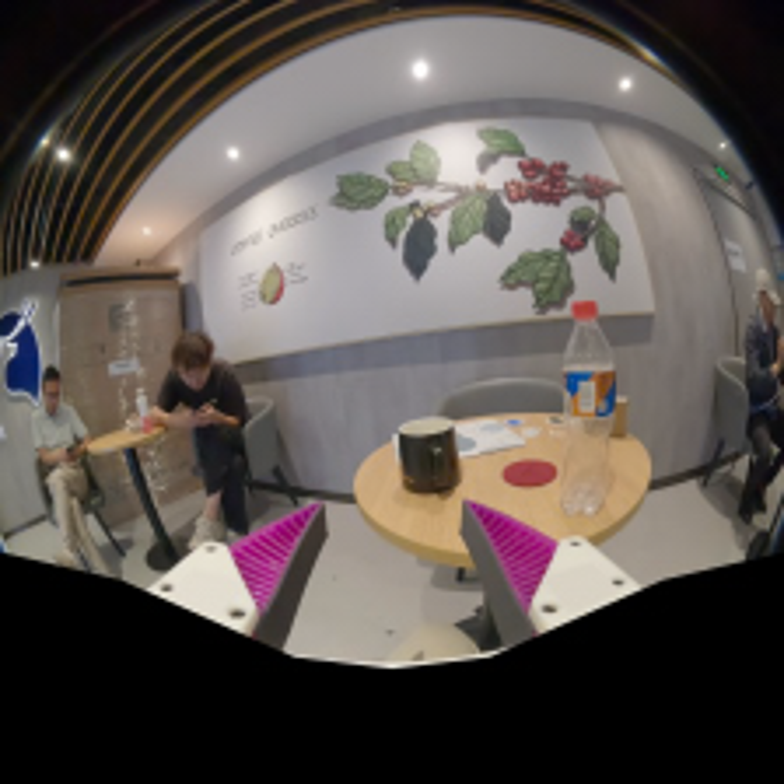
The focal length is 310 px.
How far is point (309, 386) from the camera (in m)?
1.882
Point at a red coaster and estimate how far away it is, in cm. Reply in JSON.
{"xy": [530, 470], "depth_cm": 44.9}
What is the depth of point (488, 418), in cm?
78.2
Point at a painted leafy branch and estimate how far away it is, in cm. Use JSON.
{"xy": [484, 204], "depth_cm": 125.6}
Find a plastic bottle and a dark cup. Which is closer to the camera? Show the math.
Plastic bottle: at (589, 362), depth ≈ 26.3 cm
Dark cup: at (428, 453), depth ≈ 42.7 cm
Comparison: 26.3 < 42.7
Closer to the camera: plastic bottle
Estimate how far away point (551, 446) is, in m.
0.525
